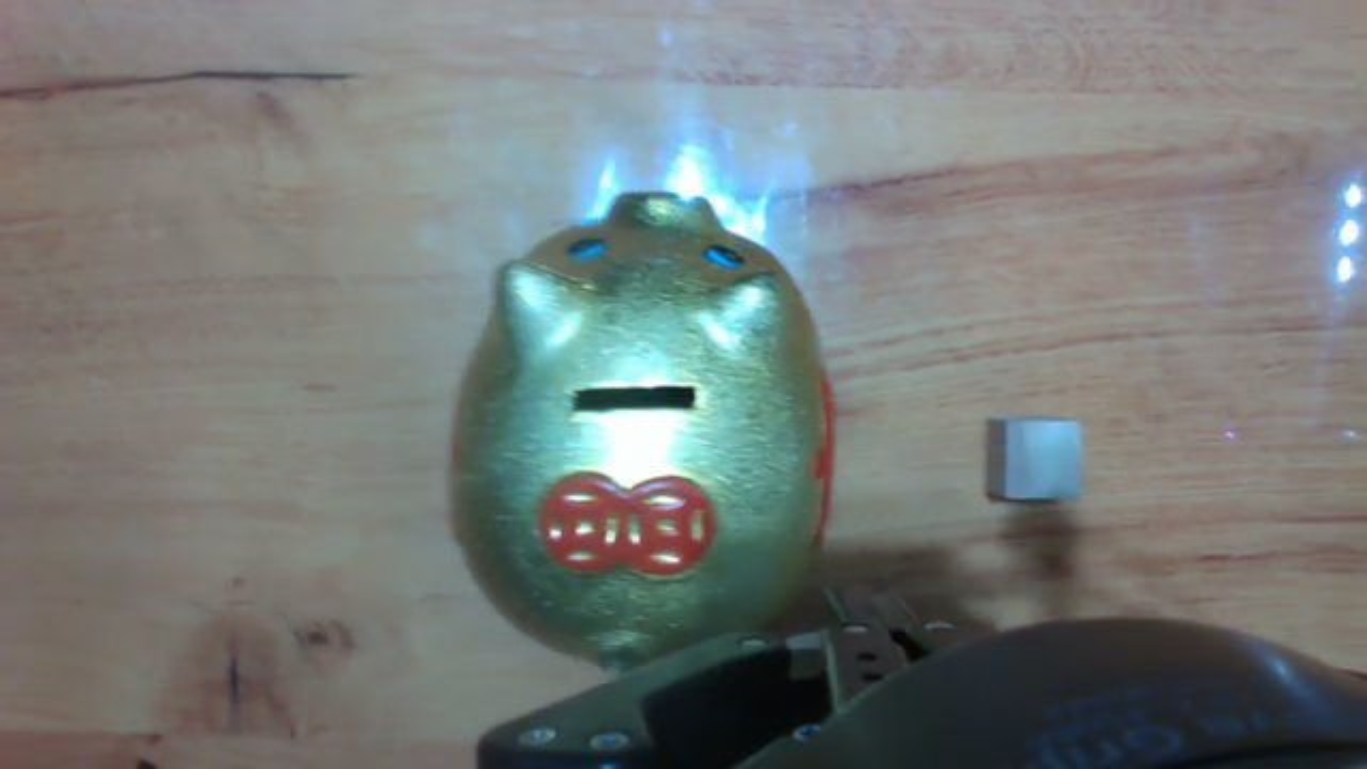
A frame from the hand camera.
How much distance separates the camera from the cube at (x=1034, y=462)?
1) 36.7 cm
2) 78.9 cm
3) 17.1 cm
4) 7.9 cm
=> 1) 36.7 cm
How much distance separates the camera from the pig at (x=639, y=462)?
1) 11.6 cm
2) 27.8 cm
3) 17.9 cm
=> 2) 27.8 cm
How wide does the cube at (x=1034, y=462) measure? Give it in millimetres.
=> 36 mm
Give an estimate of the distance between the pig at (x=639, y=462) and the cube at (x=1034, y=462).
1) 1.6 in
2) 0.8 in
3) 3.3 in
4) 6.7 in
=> 4) 6.7 in
